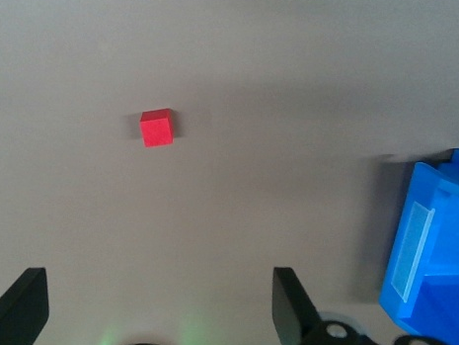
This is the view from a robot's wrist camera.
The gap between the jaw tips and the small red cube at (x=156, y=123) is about 30.8 centimetres.
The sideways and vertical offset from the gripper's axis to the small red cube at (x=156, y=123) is 2.4 centimetres left and 6.5 centimetres up.
